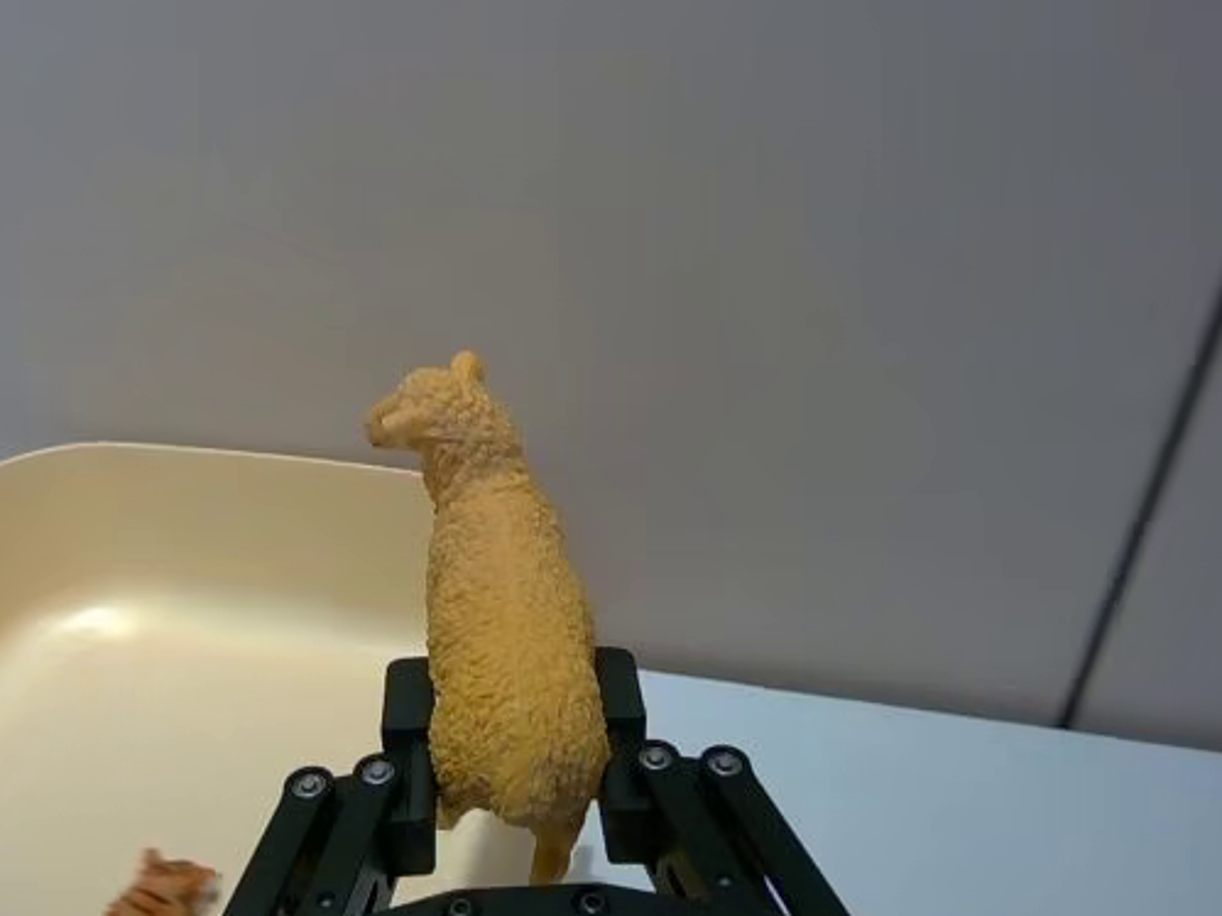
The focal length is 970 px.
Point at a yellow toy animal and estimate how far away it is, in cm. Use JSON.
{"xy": [520, 750], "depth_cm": 15.1}
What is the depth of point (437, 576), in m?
0.173
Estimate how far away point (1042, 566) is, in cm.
31.5
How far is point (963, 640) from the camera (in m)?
0.342
